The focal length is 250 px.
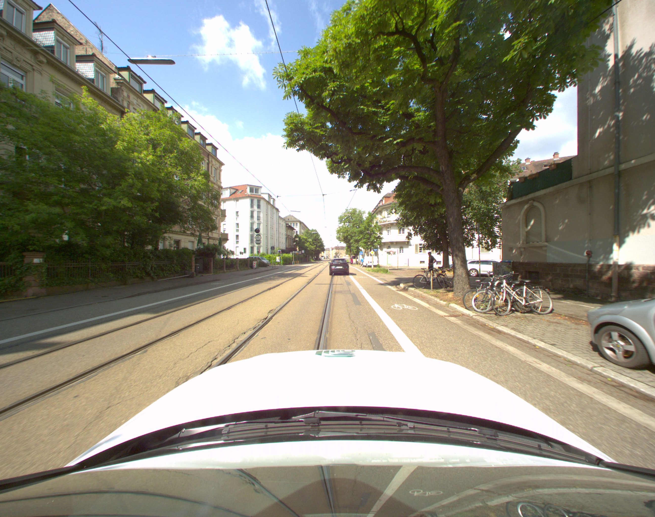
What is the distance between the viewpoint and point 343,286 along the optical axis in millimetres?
13590

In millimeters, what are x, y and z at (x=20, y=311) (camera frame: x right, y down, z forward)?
(-9318, 1594, 7326)

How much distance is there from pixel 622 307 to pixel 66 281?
16.8m

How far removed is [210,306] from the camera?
25.9 ft

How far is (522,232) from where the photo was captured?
11.4 meters

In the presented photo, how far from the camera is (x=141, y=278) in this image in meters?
14.4

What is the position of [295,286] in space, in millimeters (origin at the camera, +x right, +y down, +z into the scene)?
(-2002, 1587, 13507)

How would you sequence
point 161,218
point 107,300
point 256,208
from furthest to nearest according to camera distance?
point 256,208 → point 161,218 → point 107,300

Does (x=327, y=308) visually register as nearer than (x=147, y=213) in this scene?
Yes

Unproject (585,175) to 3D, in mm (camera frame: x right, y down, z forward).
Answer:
(8853, -2831, 8568)

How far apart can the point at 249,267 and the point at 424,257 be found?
27.9 meters

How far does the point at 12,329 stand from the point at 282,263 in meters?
46.7

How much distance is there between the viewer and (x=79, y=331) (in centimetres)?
522

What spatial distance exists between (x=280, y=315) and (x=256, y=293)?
179 inches

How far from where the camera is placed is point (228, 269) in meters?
26.2

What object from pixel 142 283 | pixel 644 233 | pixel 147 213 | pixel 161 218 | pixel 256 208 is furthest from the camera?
pixel 256 208

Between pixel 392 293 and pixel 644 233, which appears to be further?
pixel 392 293

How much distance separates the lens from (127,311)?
7280 millimetres

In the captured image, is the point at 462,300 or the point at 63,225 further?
the point at 63,225

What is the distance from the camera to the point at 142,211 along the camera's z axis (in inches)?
494

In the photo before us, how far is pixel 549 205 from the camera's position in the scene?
9992 millimetres

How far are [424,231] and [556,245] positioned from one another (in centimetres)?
1373

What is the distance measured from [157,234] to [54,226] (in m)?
4.19
